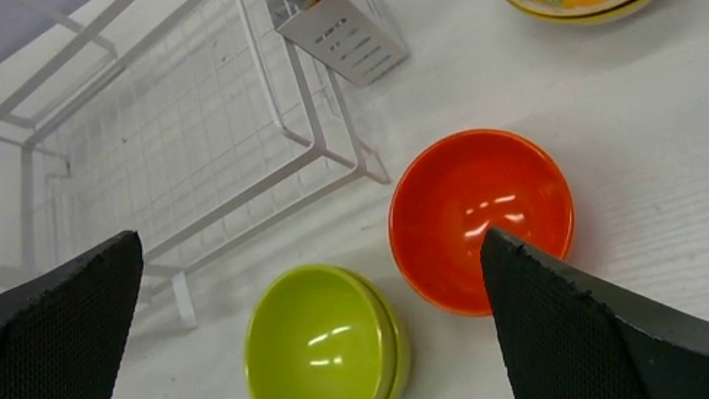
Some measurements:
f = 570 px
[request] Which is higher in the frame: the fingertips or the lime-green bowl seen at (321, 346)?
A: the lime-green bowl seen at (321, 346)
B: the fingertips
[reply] B: the fingertips
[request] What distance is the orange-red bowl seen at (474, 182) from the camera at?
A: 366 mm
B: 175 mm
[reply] A: 366 mm
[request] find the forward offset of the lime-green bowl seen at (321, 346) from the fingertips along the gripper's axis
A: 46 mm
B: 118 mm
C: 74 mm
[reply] C: 74 mm
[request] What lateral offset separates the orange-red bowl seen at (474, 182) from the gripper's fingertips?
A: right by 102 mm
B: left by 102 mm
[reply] A: right by 102 mm
